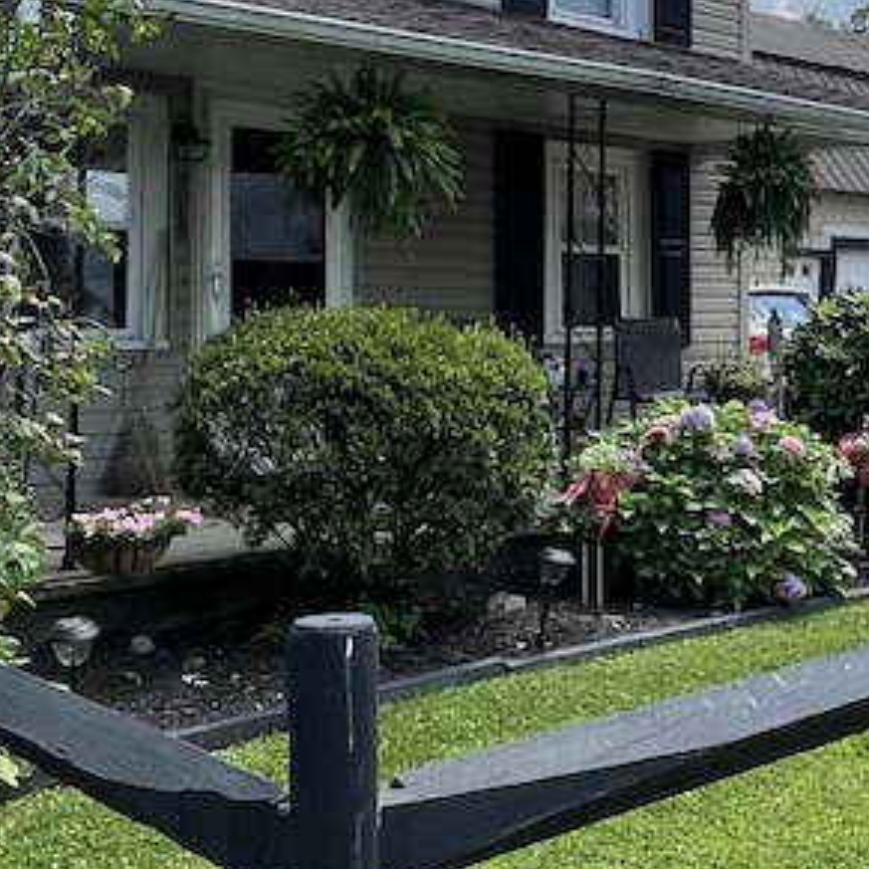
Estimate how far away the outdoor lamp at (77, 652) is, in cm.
491.8
